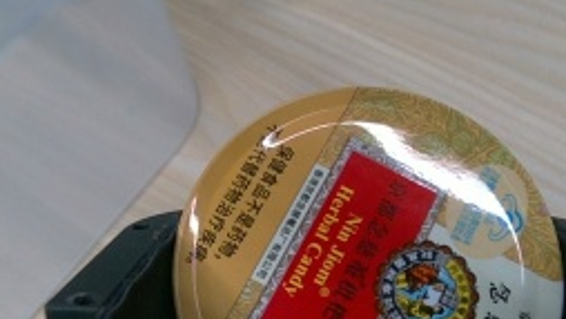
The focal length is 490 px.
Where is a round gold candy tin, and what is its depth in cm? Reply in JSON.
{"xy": [368, 259], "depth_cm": 7.4}
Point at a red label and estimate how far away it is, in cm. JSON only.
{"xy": [373, 213], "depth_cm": 7.5}
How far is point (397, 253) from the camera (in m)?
0.074
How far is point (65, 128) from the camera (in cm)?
19.2
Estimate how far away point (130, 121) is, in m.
0.192
